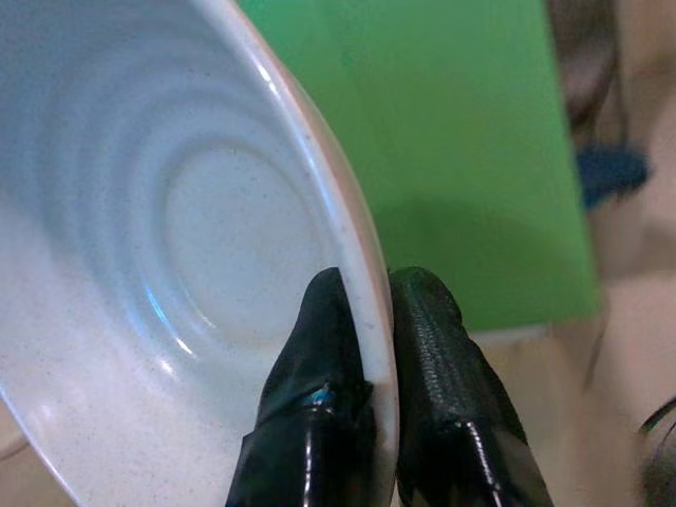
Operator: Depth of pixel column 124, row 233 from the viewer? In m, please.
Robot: Approximately 0.155m.
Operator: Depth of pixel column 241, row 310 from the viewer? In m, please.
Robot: Approximately 0.145m.
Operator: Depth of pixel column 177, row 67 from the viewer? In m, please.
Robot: Approximately 0.107m.
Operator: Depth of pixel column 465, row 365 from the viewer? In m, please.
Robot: Approximately 0.063m.
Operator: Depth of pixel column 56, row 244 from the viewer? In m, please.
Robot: Approximately 0.158m.
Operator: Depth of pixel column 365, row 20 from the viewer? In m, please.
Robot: Approximately 0.219m.
